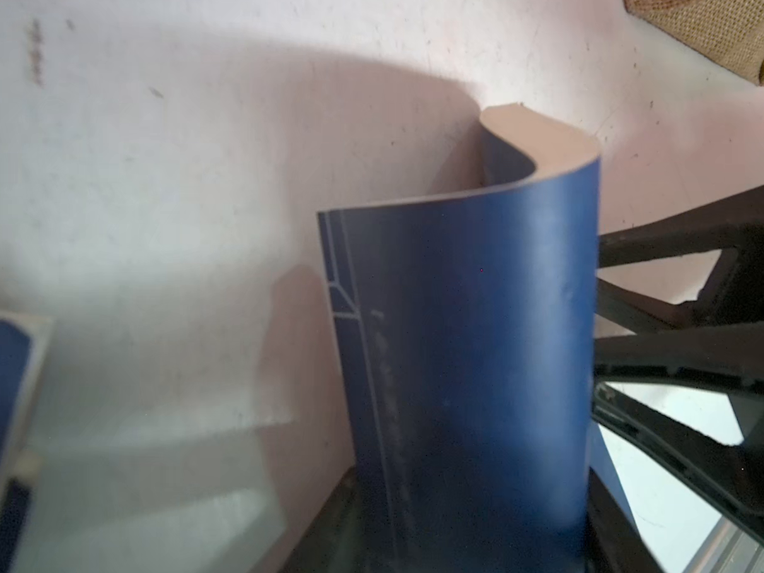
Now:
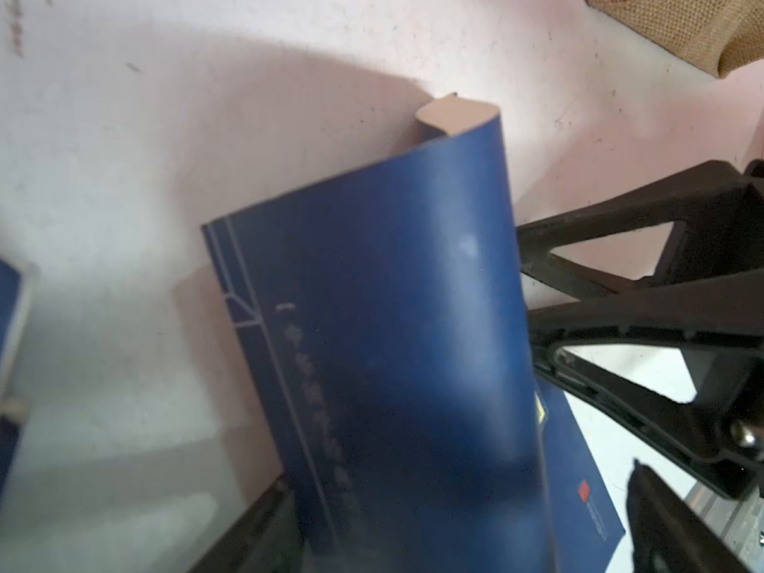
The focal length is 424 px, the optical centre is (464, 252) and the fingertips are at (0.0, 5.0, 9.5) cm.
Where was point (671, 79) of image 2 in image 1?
[711, 87]
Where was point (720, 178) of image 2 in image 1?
out of view
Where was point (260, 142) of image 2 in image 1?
[288, 169]
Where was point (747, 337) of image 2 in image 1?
out of view
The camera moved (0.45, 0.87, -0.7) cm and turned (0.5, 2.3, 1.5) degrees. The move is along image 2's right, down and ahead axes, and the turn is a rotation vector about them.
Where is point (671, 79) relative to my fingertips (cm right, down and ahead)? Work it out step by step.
Same point in image 1: (711, 87)
Lens distortion: small
With the camera's turn undone = (711, 87) rotated by (-0.5, -2.3, -1.5) degrees = (684, 89)
Parallax in x = 684 - 671 = 13 px
Pixels from centre = 684 - 464 = 220 px
Depth = (focal length * move right - pixels from centre * move ahead) / parallax = (424 * 0.45 - 220 * (-0.7)) / 13 = (190.8 - (-154)) / 13 = 344.8 / 13 = 26.5 cm
Right of the camera: about 12.9 cm
Down from the camera: about -10.2 cm
Offset = (right, down, depth) - fingertips = (12.9, -10.2, 26.5) - (0.0, 5.0, 9.5) = (12.9, -15.2, 17.0) cm
If I closed now, would that point be between the fingertips? no
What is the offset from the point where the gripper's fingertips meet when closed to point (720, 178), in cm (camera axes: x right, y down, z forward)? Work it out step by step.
Same point in image 1: out of view, so can't triangulate
Depth by eye: about 14.4 cm
Right of the camera = (x - centre x) * depth / focal length = (720 - 464) * 14.4 / 424 = 8.7 cm
Down from the camera = (y - centre y) * depth / focal length = (178 - 252) * 14.4 / 424 = -2.5 cm
Offset = (right, down, depth) - fingertips = (8.7, -2.5, 14.4) - (0.0, 5.0, 9.5) = (8.7, -7.5, 4.9) cm
If I closed now, would that point be between the fingertips? no
